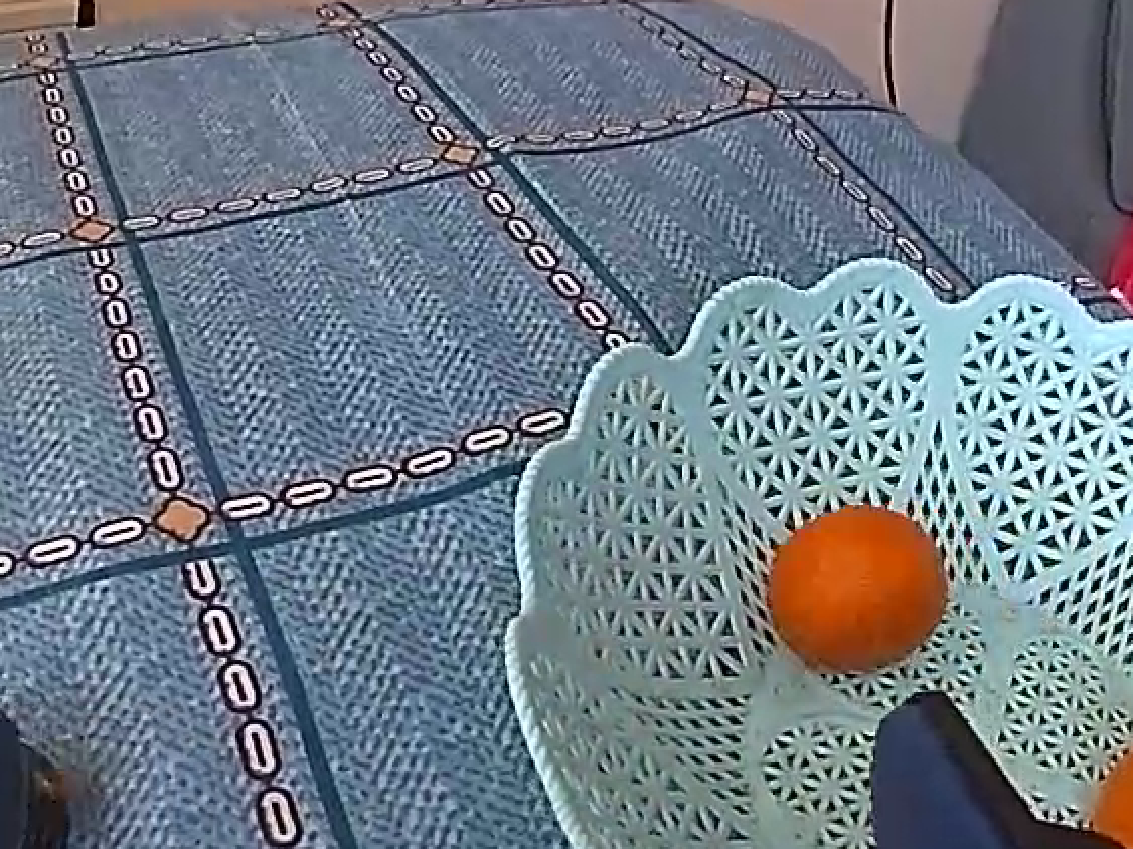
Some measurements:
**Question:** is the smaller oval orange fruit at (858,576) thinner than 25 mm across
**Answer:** no

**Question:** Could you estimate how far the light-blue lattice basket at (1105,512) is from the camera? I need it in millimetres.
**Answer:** That's 281 mm.

